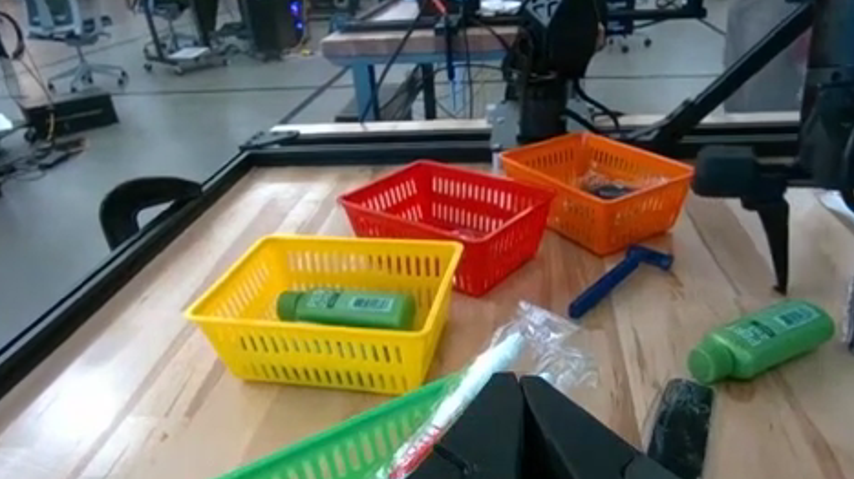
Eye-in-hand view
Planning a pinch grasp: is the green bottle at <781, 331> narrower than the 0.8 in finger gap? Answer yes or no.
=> No.
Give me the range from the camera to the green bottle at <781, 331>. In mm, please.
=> It's about 366 mm away.
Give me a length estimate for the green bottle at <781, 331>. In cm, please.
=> Probably 9.8 cm.
